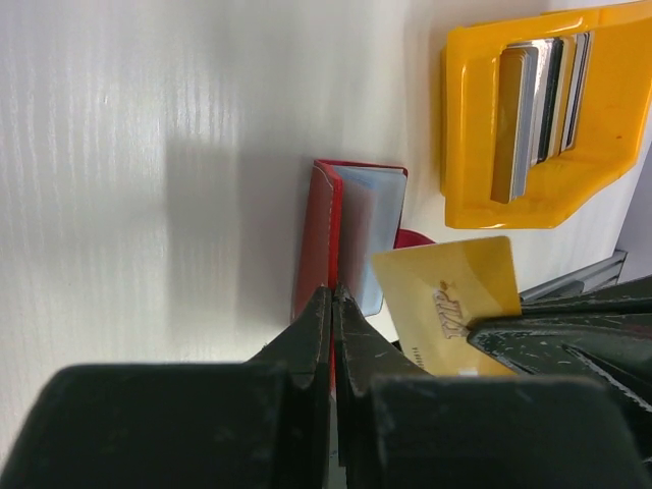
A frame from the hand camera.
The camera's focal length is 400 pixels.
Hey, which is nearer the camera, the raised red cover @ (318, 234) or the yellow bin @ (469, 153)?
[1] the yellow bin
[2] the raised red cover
[2] the raised red cover

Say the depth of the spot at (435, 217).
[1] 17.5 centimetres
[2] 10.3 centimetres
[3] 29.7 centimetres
[3] 29.7 centimetres

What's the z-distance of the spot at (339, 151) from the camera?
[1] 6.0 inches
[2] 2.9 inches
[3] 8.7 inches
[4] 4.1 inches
[3] 8.7 inches

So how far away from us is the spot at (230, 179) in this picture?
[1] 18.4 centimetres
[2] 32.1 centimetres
[1] 18.4 centimetres

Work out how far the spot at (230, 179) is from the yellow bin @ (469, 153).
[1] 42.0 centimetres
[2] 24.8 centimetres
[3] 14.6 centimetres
[3] 14.6 centimetres

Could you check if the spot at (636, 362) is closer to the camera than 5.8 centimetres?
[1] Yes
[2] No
[2] No

